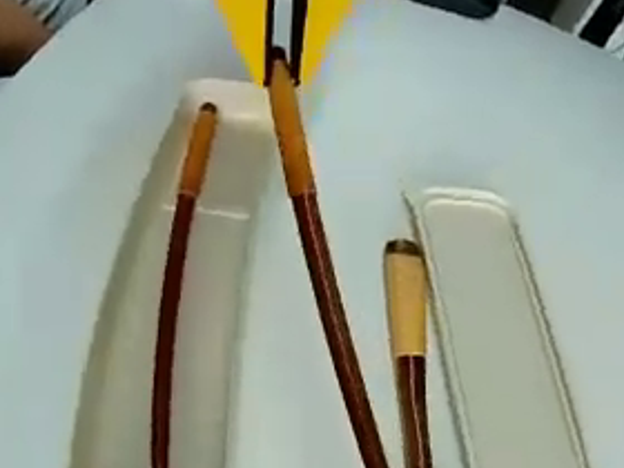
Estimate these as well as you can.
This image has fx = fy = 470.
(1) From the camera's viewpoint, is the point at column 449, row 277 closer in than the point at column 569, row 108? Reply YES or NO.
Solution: YES
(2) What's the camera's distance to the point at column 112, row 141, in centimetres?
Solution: 22.3 cm
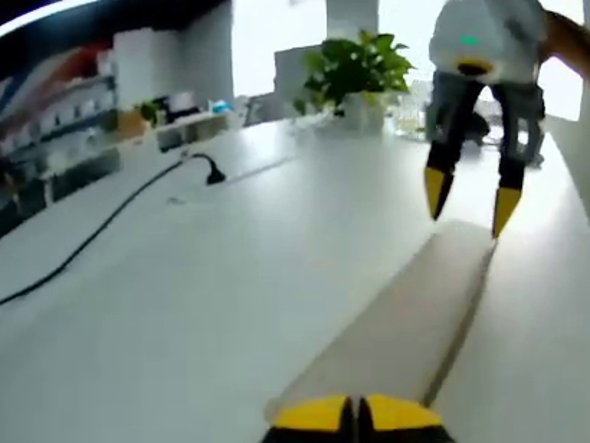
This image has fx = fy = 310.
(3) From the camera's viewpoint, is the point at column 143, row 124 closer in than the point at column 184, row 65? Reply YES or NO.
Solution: YES
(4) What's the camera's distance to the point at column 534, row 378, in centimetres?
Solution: 11.9 cm
